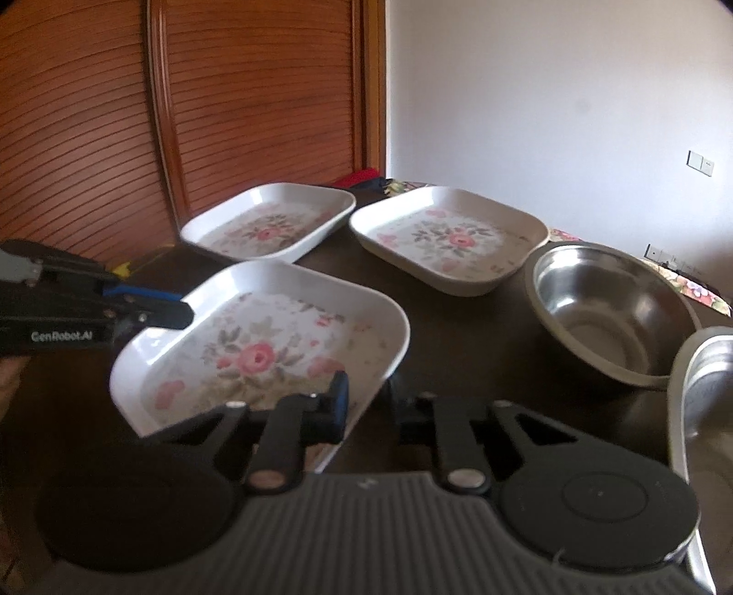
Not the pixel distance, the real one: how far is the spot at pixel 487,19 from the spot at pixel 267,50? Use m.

roughly 1.322 metres

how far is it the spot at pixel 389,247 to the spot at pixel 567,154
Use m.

roughly 1.665 metres

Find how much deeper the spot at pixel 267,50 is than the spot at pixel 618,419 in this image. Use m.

roughly 0.521 metres

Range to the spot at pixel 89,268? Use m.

roughly 0.156 metres

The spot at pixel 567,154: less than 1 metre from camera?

no

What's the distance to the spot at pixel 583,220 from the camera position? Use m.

roughly 1.543 metres

